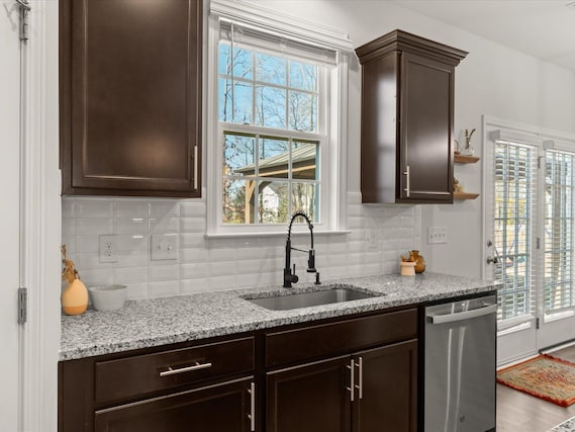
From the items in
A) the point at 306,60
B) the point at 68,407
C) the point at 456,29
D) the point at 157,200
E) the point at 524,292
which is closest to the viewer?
the point at 68,407

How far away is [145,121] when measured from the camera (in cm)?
186

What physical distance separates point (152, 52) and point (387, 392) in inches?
75.9

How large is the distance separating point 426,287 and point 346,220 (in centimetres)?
67

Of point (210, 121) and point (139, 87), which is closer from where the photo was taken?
point (139, 87)

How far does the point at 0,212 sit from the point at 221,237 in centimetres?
120

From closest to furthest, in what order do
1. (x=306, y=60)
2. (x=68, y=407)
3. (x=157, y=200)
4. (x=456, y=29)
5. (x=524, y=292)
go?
(x=68, y=407), (x=157, y=200), (x=306, y=60), (x=456, y=29), (x=524, y=292)

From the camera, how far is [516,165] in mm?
4112

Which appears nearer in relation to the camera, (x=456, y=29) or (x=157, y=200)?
(x=157, y=200)

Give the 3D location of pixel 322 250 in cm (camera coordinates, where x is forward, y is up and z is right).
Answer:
(282, -22, 22)

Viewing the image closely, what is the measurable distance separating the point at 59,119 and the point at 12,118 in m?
0.29

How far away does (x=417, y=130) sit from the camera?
280cm

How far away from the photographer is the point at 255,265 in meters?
2.57

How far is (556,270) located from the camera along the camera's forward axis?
458 cm

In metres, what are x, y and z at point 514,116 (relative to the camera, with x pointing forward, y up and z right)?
(4.04, 0.90, 2.07)

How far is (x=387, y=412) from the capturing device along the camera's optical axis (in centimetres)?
223

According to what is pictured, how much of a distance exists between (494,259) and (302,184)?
205 centimetres

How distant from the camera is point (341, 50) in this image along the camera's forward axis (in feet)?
9.43

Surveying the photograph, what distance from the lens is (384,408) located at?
222cm

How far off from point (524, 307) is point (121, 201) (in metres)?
3.79

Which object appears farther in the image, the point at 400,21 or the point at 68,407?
the point at 400,21

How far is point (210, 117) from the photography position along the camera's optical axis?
2425mm

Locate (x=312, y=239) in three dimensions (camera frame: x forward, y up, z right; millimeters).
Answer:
(2561, -134, 145)
